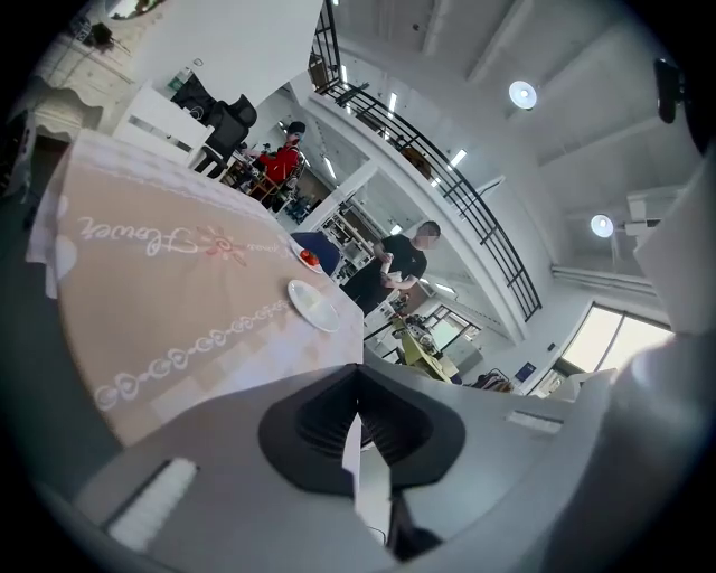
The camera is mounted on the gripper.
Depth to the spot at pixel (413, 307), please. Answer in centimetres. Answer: Approximately 527.9 centimetres
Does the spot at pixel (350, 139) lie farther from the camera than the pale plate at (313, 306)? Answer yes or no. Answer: Yes
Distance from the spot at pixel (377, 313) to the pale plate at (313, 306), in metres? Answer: Approximately 3.367 metres
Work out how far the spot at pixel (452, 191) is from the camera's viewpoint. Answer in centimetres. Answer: Approximately 294.1 centimetres
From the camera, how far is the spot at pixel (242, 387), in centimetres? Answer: Approximately 12.3 centimetres
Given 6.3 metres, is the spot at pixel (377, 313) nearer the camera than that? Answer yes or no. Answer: Yes
